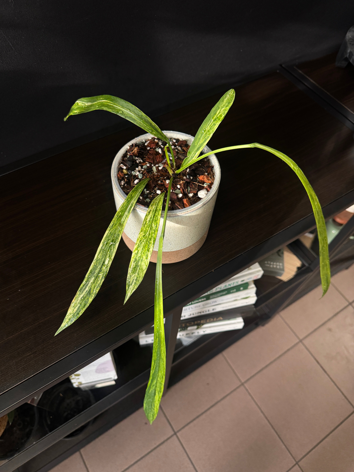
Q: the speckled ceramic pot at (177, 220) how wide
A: 0.128 m
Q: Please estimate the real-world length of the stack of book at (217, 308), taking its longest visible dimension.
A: 0.273 m
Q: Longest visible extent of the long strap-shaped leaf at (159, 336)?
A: 0.258 m
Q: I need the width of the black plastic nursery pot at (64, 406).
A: 0.097 m
